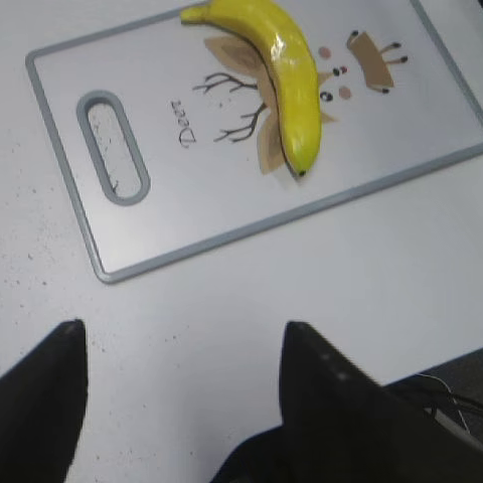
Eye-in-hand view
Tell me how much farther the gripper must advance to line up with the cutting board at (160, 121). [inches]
12.2 inches
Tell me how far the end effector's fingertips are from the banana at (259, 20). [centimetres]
33.9 centimetres
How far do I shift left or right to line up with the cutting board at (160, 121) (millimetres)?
17 millimetres to the left
